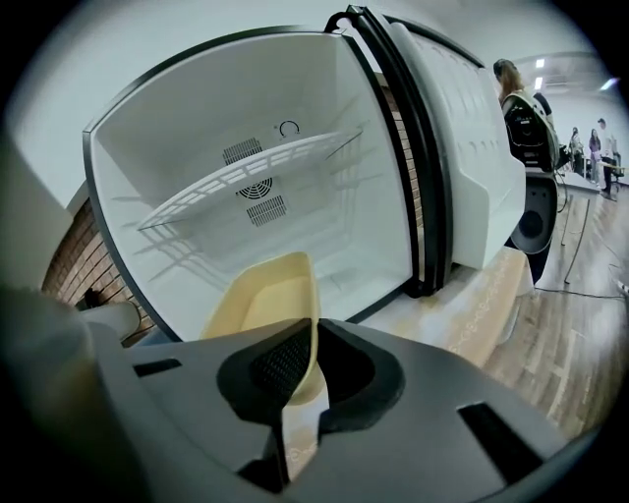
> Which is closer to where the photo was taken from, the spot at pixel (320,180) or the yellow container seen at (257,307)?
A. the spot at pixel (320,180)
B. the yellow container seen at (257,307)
B.
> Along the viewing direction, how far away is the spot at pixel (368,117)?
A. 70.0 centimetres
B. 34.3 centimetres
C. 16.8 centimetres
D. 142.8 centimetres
C.
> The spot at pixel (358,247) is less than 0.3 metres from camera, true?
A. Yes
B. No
B.
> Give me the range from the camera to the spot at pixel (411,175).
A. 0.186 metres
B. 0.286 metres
A.
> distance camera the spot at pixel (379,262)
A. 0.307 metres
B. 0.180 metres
A.
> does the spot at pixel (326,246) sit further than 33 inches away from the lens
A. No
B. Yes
A.
